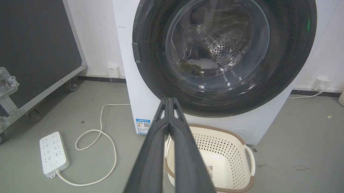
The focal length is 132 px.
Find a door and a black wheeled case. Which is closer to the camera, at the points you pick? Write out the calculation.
Door: pixel (150, 66), depth: about 43.5 cm
Black wheeled case: pixel (34, 48), depth: about 68.9 cm
Comparison: 43.5 < 68.9
Closer to the camera: door
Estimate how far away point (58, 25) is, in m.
0.822
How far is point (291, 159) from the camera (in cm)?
60.7
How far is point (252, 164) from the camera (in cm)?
42.6
